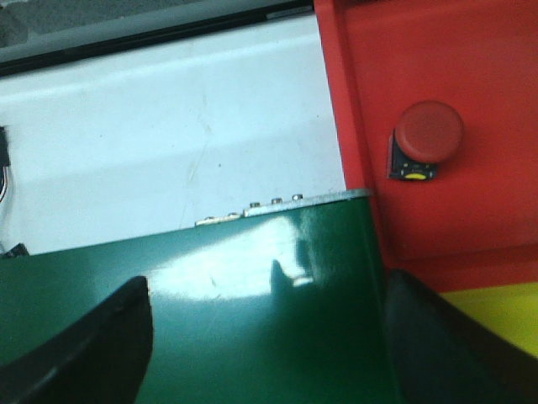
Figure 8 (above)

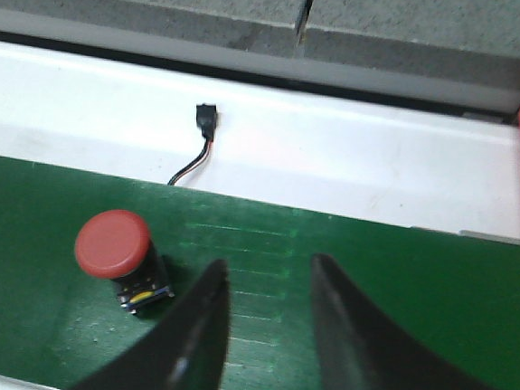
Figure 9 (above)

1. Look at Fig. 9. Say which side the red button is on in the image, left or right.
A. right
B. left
B. left
